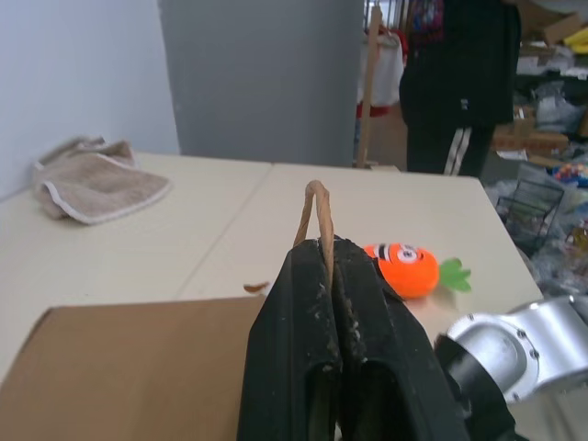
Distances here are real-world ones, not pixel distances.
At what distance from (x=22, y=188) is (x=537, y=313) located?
2.596ft

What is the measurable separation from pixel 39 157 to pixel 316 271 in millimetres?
797

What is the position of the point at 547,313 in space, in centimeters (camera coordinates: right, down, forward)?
(17.3, 6.3, 24.8)

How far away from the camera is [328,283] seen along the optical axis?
0.230ft

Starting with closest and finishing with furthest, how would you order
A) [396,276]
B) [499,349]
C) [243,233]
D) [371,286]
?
[371,286] → [499,349] → [396,276] → [243,233]

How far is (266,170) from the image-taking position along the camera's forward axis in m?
0.74

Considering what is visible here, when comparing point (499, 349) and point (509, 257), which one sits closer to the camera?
point (499, 349)

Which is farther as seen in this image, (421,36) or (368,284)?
(421,36)

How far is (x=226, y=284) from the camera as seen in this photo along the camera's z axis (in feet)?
1.41

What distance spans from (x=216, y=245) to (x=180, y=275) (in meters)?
0.07

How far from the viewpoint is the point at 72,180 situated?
0.62 m

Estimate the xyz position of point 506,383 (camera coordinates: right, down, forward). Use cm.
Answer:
(13.0, 9.8, 22.0)

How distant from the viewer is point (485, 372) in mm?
220

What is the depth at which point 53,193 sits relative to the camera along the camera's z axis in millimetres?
574

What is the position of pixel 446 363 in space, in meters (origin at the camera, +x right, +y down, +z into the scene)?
(0.096, 0.089, 0.229)

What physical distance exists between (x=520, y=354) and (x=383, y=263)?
0.17 m

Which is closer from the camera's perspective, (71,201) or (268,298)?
(268,298)

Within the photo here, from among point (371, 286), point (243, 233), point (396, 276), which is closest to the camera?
point (371, 286)

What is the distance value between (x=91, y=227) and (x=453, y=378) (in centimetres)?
52.5

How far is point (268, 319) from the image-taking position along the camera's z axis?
0.216 feet

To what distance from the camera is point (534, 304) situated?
256 mm

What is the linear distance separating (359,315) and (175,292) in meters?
0.39

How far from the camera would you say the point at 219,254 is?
48.1 cm
